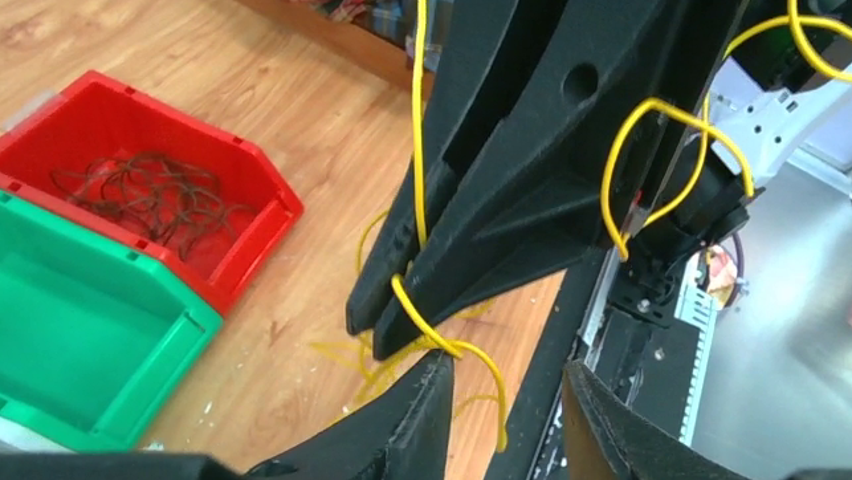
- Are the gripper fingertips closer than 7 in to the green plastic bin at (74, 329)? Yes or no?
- No
